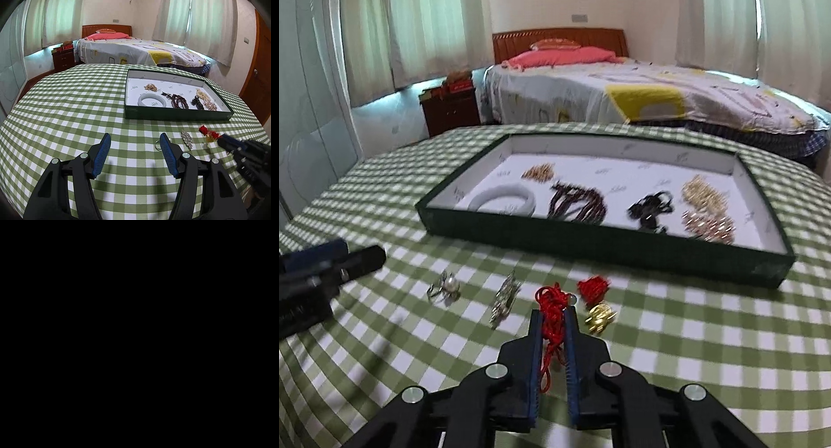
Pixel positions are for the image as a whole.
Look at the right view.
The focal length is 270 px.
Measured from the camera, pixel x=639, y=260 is 191 mm away.
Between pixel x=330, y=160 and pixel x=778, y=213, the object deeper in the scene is pixel x=330, y=160.
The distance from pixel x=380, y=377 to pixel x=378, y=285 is 95 mm.
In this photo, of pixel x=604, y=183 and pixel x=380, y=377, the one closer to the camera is pixel x=380, y=377.
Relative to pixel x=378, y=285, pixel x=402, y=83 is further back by 1654 mm.
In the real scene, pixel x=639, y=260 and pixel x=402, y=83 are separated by 2501 mm, point to point.
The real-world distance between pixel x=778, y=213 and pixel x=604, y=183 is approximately 218 mm.
